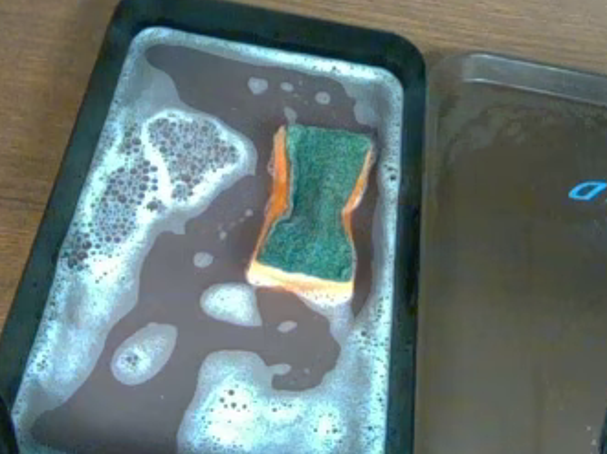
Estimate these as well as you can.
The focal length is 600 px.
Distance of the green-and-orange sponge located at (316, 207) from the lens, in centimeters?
about 32.3 cm
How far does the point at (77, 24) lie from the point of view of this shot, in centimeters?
about 38.7 cm
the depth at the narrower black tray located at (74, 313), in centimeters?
about 29.8 cm
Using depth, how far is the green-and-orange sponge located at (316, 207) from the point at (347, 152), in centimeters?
about 3.9 cm
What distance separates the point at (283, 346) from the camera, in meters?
about 0.306 m
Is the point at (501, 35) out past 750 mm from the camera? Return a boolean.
false
